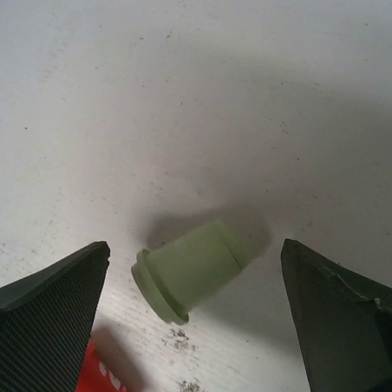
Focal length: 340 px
(1) Tell me the sideways offset of the green capsule at pixel (188, 269) relative to the end effector. Use a full sentence.
Solution: The left-right offset of the green capsule at pixel (188, 269) with respect to the end effector is 0.3 centimeters right.
